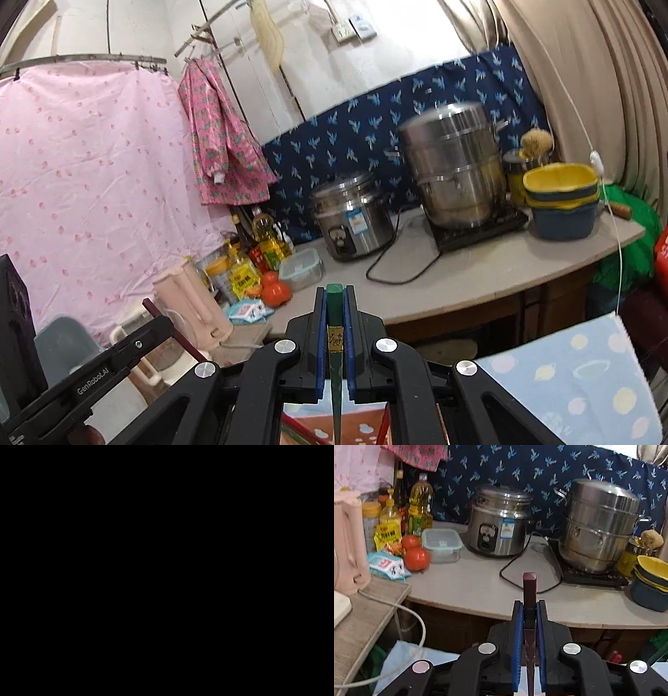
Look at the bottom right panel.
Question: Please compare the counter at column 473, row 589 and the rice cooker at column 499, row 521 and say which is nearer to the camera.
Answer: Should be the counter.

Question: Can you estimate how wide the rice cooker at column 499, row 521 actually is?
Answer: Somewhere near 22.4 cm.

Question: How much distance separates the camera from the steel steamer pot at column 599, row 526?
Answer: I'd say 70.4 cm.

